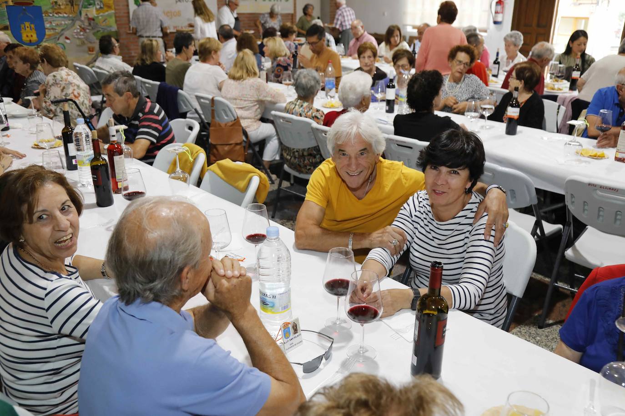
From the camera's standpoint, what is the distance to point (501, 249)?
1.89 metres

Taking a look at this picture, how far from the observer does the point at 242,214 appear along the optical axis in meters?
2.41

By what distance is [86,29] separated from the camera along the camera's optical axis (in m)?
9.64

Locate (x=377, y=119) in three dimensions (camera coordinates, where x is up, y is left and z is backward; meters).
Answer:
(0.77, -0.56, -4.33)

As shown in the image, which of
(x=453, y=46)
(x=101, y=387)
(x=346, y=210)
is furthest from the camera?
(x=453, y=46)

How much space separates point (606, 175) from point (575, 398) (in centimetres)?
217

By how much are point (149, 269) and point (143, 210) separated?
0.13 metres

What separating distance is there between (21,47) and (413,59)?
4.64m

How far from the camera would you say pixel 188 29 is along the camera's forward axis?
1088 cm

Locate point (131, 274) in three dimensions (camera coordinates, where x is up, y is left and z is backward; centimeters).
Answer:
(-15, 39, -109)

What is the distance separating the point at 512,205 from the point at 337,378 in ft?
6.54

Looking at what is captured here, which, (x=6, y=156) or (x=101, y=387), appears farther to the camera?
(x=6, y=156)

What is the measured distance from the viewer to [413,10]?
12.0 metres

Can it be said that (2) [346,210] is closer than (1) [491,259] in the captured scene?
No

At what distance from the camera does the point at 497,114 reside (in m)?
4.68

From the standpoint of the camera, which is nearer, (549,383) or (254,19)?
(549,383)

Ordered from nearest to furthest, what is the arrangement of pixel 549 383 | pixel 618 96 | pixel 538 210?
pixel 549 383
pixel 538 210
pixel 618 96

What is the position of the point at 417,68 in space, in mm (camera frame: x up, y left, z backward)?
(1725, -1297, -6180)

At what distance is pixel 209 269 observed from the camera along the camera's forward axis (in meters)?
1.23

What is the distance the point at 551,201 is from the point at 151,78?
4.87 metres

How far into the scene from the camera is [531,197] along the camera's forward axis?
283 centimetres

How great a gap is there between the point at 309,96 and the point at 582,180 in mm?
2461

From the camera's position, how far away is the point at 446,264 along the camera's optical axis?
202cm
